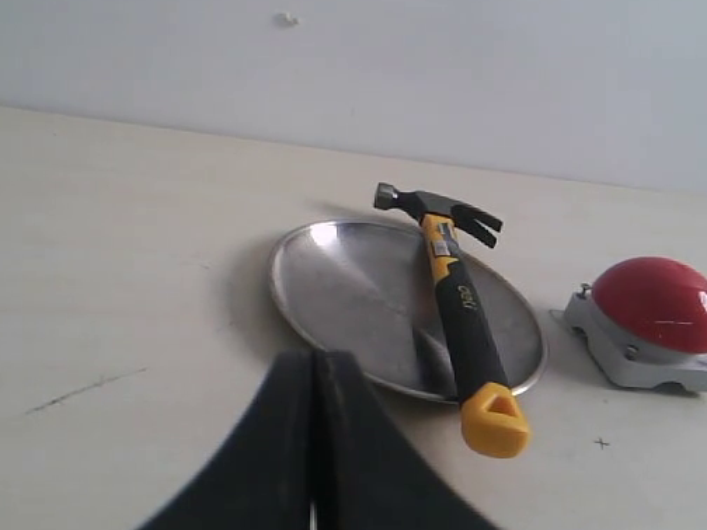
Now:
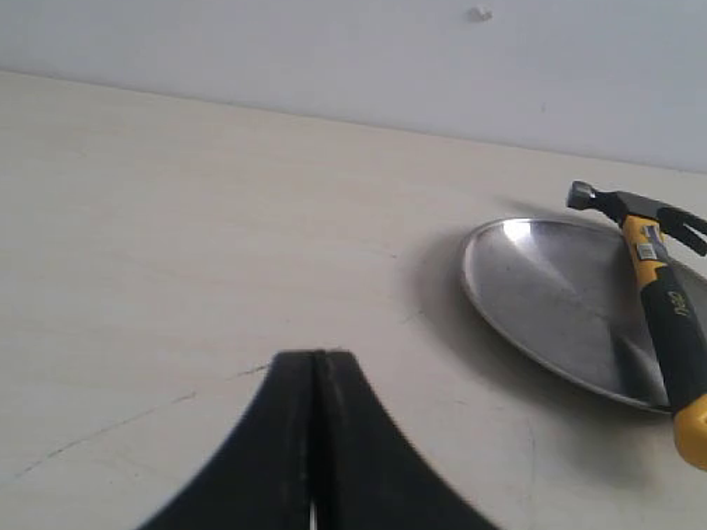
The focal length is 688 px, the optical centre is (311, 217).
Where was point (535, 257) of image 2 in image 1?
[342, 259]
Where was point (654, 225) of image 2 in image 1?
[448, 221]
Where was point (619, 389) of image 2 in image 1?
[416, 383]
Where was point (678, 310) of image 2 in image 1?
[466, 303]
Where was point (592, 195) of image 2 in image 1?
[395, 195]
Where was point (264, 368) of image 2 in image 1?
[57, 400]
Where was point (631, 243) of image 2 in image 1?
[429, 240]
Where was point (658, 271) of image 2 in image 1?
[450, 266]
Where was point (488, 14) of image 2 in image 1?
[295, 21]
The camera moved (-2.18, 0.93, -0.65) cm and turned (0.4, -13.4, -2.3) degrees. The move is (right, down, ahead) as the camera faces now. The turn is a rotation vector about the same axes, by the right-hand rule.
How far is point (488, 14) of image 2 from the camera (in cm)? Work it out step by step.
Match in image 1: (295, 21)
Lens distortion: small
With the camera's turn undone = (295, 21) rotated by (-0.4, 13.4, 2.3) degrees = (466, 24)
Parallax in x = 466 - 488 = -22 px
Pixels from centre = 466 - 311 = 155 px
Depth = (focal length · move right - pixels from centre · move ahead) / parallax = (688 · (-2.18) - 155 · (-0.65)) / (-22) = (-1499.84 - (-100.75)) / (-22) = -1399.09 / (-22) = 63.6 cm
